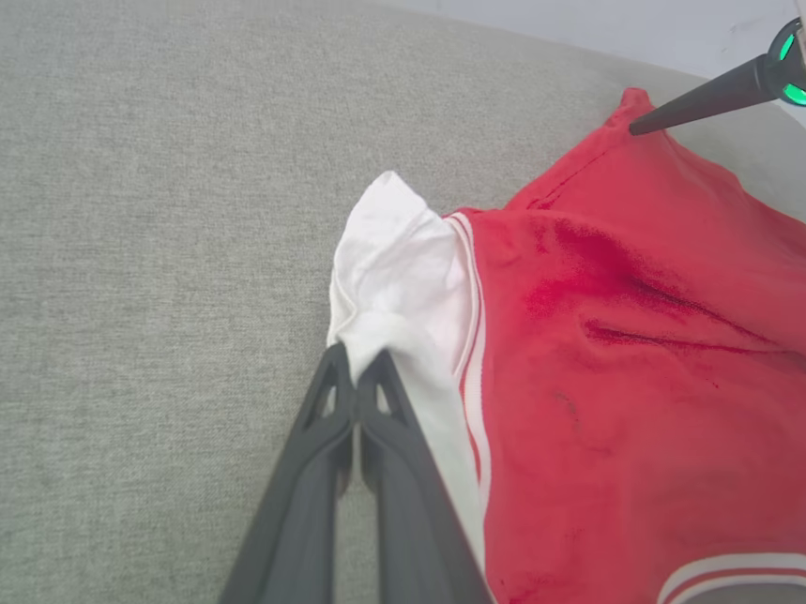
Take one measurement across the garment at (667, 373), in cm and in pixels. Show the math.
Physical span ≈ 24.5 cm
Edge pixels: (544, 174), (798, 586)
Span in pixels = √((798 - 544)² + (586 - 174)²) = 484 px
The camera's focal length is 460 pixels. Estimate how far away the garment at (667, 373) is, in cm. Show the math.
Distance = focal length · physical span / span in pixels = 460 · 24.5 / 484 = 23.3 cm
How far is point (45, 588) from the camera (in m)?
0.135
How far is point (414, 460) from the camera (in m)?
0.072
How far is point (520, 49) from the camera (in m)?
0.385
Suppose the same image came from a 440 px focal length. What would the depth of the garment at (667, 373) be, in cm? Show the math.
Distance = focal length · physical span / span in pixels = 440 · 24.5 / 484 = 22.3 cm
